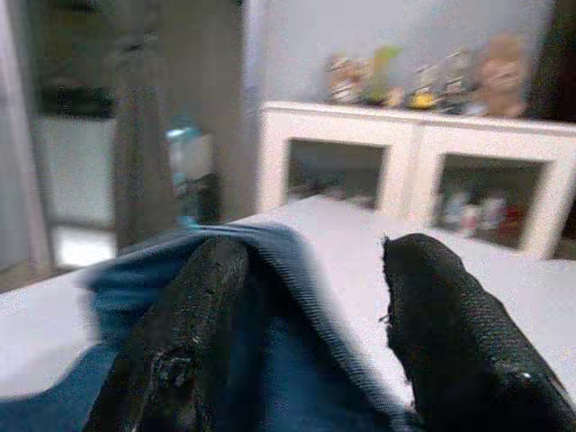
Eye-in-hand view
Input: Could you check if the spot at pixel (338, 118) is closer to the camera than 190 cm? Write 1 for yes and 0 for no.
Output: 1
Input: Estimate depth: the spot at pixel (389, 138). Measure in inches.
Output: Roughly 33.7 in
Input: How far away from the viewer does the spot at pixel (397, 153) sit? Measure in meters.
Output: Roughly 0.862 m
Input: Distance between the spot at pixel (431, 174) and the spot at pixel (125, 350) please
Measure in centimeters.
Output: Roughly 89.8 cm
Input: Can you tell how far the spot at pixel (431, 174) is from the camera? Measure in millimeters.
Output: Roughly 868 mm
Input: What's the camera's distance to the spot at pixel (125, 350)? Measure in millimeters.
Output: Roughly 63 mm
